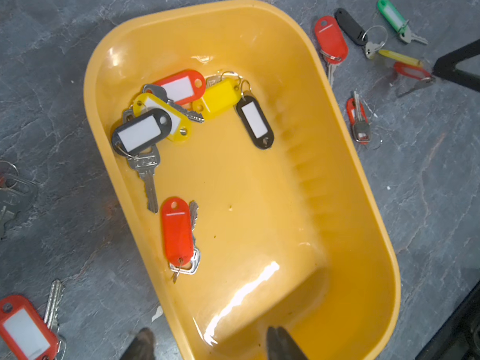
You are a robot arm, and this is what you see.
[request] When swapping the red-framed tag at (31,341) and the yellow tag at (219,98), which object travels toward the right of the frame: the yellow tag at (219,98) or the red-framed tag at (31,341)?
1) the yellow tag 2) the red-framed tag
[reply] 2
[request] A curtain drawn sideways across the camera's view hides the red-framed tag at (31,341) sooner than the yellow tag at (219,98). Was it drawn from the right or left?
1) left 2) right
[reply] 1
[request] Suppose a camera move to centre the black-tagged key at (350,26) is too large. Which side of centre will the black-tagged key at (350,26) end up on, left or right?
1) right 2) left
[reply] 2
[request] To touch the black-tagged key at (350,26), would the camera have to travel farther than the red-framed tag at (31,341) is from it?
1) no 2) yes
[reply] 2
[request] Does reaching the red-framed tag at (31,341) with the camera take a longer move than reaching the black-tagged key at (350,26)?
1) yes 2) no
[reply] 2
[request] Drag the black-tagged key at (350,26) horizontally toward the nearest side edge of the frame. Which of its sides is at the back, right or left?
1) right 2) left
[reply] 2
